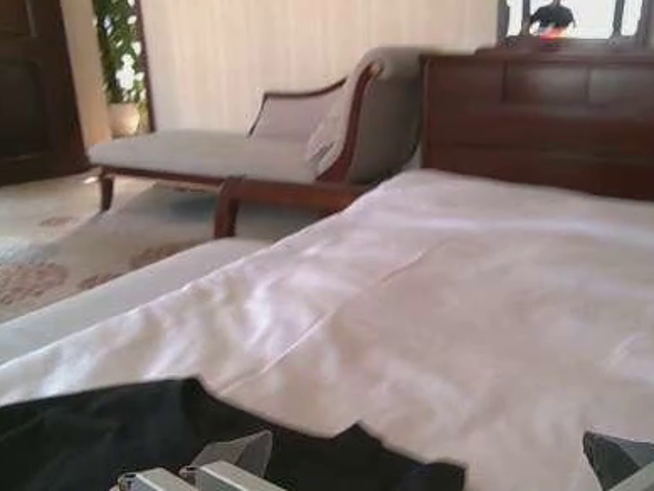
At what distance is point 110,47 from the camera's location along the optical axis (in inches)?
212.65

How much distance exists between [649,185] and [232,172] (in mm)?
1973

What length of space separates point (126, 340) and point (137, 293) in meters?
0.638

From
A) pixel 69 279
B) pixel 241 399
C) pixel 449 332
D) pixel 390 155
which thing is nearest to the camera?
pixel 241 399

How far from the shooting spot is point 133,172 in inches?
149.14

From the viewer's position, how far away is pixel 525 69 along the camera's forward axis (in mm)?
2780

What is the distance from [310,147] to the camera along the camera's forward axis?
3369mm

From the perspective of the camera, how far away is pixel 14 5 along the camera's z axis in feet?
15.401

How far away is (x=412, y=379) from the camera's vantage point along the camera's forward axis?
63.4 centimetres

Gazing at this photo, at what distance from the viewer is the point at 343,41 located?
146.97 inches

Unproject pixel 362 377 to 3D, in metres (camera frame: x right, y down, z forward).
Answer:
(0.035, 0.130, 0.642)

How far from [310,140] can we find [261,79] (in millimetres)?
823

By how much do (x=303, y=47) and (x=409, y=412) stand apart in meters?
3.541

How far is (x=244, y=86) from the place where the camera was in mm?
4155

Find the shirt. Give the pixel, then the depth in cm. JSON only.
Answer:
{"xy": [34, 473], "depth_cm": 50.6}

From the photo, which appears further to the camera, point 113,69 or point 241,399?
point 113,69

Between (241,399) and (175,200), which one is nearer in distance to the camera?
(241,399)

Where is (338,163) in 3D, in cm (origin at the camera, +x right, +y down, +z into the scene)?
(6.0, -37.1, 307.6)
